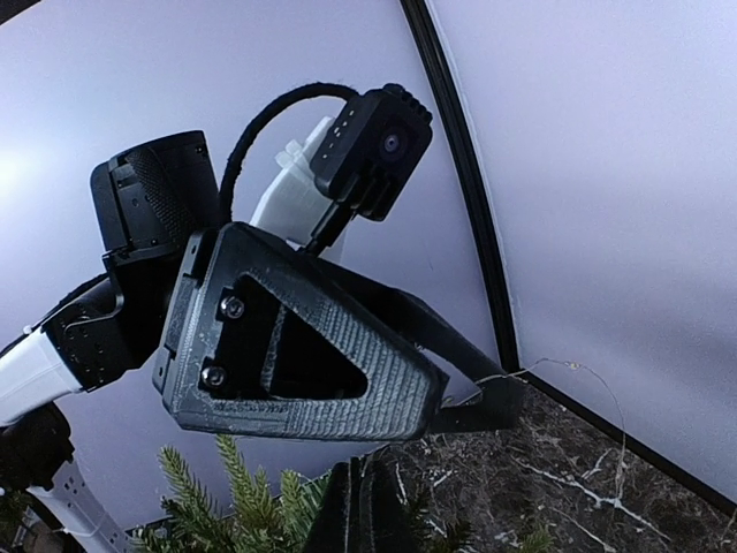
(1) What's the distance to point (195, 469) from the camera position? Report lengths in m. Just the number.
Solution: 0.621
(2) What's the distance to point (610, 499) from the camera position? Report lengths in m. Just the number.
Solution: 0.406
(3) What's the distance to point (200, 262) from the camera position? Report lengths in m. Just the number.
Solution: 0.129
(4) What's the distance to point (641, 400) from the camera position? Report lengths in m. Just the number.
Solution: 0.461
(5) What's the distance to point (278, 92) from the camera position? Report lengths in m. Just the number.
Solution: 0.538
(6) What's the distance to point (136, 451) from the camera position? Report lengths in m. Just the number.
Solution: 0.578
